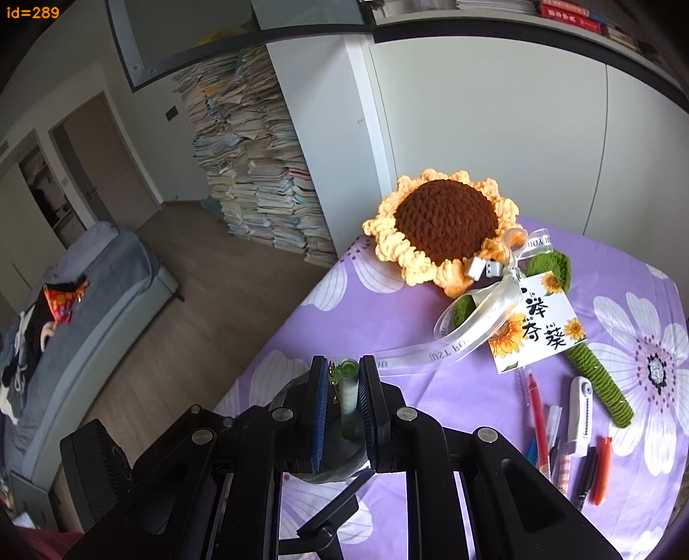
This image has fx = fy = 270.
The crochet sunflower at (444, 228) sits 270 mm from the camera.
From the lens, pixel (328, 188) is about 739 mm away.
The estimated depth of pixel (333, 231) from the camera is 880 mm.
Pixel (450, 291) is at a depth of 270 mm.
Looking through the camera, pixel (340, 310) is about 312 mm away.
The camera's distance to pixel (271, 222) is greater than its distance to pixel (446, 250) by 950 mm.
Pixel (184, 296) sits 1292 mm from the camera.
